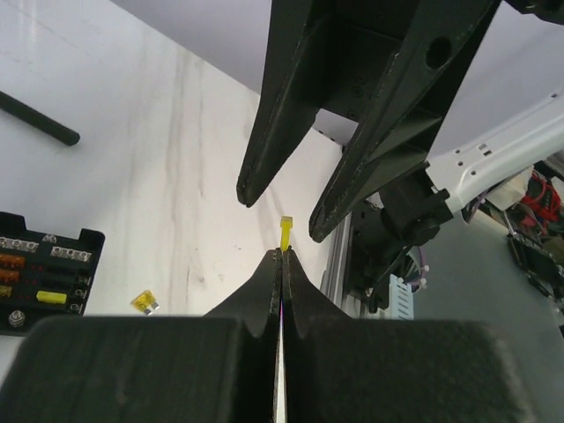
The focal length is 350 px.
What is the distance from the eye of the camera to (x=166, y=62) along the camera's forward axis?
554 millimetres

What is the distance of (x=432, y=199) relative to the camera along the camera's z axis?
0.406 m

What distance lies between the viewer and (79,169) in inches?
14.52

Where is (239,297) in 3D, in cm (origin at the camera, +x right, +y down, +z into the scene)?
(-1.1, 2.3, 9.3)

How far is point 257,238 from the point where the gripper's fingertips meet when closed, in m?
0.284

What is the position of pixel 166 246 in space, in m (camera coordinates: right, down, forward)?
(-0.122, 0.035, 0.366)

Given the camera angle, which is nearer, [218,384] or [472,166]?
[218,384]

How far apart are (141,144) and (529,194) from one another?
85.8cm

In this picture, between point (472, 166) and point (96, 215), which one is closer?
point (96, 215)

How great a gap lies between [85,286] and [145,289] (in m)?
0.060

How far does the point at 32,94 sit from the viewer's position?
1.299 ft

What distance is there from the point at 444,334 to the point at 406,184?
0.427m

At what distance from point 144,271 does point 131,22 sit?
46.1 cm

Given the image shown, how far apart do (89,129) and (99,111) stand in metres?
0.037

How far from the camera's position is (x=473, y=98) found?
0.621 m

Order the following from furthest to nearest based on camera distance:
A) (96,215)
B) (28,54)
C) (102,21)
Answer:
(102,21)
(28,54)
(96,215)

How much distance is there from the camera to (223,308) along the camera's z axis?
8.4 centimetres

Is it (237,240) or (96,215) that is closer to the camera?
(96,215)

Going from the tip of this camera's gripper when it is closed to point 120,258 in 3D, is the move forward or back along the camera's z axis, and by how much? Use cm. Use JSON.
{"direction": "forward", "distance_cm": 18.4}

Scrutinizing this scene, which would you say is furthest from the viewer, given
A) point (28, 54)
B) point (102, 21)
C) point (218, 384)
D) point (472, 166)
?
point (102, 21)

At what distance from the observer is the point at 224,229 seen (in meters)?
0.415

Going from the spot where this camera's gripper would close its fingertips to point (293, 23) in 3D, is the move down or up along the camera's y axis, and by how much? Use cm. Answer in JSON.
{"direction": "up", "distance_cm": 9.1}

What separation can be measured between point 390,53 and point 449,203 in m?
0.304

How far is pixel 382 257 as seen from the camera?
0.487 m

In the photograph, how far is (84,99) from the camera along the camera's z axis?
42.9 cm

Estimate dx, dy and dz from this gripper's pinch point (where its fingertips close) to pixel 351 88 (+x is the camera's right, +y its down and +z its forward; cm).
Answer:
(4.0, -7.9, 1.8)

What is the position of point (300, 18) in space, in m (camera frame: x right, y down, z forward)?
(0.007, -0.074, 0.131)
